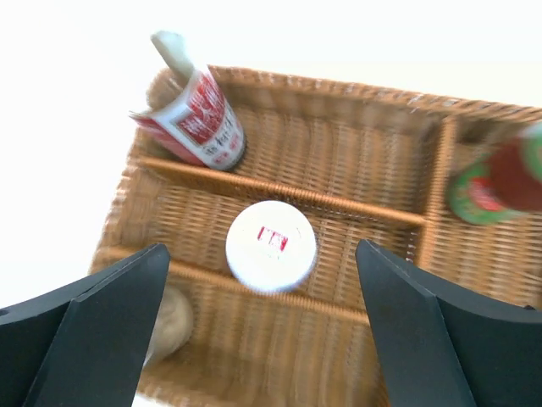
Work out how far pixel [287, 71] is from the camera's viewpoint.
About 37.1cm.
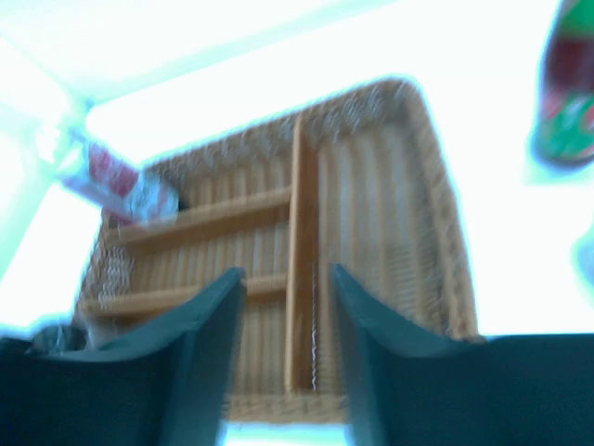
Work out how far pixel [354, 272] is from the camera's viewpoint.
About 32.8cm.
